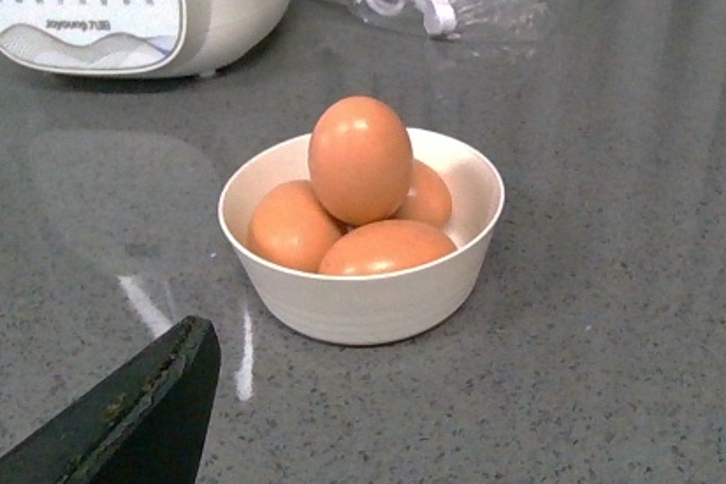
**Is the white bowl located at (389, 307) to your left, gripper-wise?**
yes

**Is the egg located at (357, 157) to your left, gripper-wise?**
yes

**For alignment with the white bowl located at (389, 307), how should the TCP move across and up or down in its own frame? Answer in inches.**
left by 0.9 in, down by 3.9 in

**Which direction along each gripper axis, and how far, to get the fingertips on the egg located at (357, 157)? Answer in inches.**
left by 1.5 in, down by 2.3 in, forward by 6.4 in

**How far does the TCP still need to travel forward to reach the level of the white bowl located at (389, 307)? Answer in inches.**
4.9 in

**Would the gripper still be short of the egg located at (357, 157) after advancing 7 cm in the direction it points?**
yes

